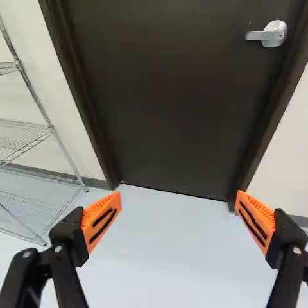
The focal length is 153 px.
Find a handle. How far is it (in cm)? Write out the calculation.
Location: (271, 33)
Opposite edges: (264, 28), (272, 47)
Size in the image = √((272 − 264)² + (47 − 28)²) = 21 px
Physical size ≈ 7.2 cm
Distance = focal length × physical size ÷ size in the image = 153 × 7.2 ÷ 21 = 52.5 cm
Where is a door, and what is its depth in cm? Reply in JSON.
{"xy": [169, 96], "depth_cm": 77.0}
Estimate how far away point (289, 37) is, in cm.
53.6
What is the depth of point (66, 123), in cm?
97.4
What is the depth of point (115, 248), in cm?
92.1
